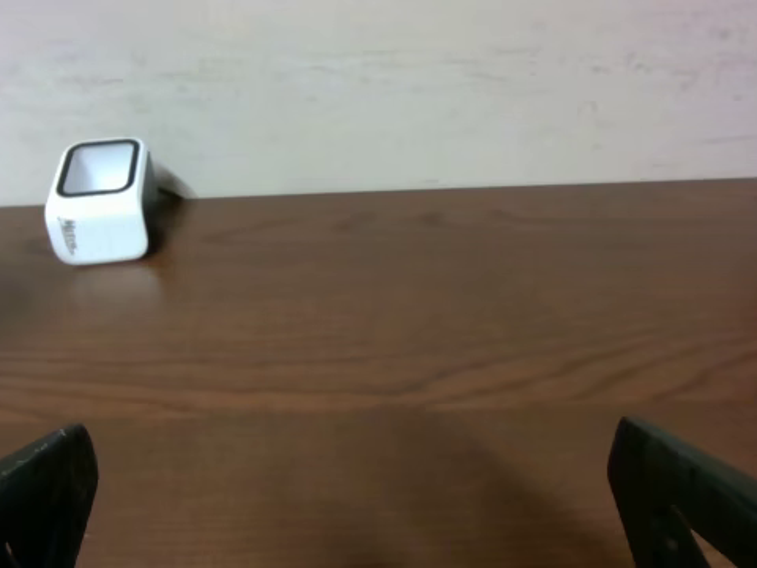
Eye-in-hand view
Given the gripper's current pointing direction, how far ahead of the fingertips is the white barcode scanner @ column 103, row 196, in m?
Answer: About 0.39 metres.
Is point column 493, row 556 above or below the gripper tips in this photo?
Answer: Point column 493, row 556 appears below the gripper tips in the photo.
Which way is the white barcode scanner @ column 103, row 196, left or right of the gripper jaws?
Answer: The answer is left.
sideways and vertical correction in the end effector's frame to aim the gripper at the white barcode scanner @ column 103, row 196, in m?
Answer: Move the gripper 0.23 metres to the left and 0.05 metres down.
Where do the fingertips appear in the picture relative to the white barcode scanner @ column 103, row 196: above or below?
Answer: The fingertips appear below the white barcode scanner @ column 103, row 196 in the picture.
